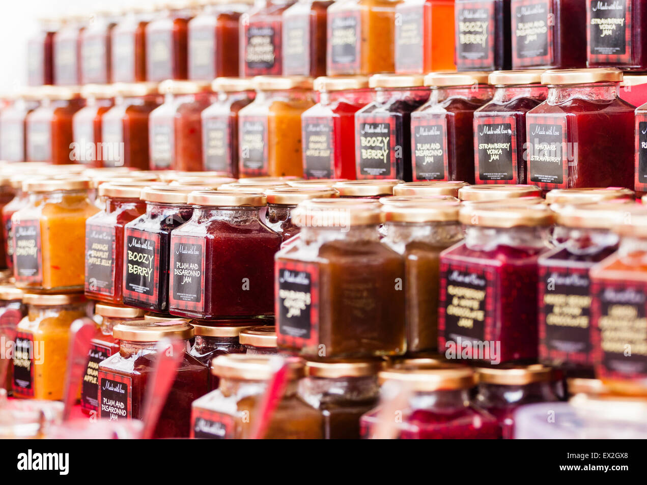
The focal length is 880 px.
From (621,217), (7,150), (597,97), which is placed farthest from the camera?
(7,150)

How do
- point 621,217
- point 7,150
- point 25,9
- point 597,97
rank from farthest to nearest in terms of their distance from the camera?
point 25,9 > point 7,150 > point 597,97 > point 621,217

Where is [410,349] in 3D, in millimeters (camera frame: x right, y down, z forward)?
(151, 187, 1525)

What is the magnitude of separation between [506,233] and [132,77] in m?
2.10

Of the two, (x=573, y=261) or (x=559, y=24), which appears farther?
(x=559, y=24)

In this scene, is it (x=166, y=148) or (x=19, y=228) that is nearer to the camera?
(x=19, y=228)

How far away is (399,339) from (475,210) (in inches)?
10.4

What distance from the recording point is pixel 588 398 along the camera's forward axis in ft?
3.86

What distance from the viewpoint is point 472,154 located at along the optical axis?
206 cm

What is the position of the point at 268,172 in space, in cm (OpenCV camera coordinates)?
(-16, -20, 247)

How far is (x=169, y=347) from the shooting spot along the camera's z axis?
5.63 ft

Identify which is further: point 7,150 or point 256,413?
point 7,150

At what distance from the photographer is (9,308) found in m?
2.38

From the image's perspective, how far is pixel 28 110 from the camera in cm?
350

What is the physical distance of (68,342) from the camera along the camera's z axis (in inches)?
91.2

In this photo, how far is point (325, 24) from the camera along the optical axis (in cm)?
255

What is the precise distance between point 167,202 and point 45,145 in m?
1.56

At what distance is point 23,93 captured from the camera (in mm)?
3431

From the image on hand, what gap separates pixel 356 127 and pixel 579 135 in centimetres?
60

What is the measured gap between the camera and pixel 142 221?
2023mm

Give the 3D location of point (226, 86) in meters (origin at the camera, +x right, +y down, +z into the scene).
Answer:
(-0.29, -0.47, 2.63)

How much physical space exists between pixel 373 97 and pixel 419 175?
31cm

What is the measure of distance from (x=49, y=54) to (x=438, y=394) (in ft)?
9.19
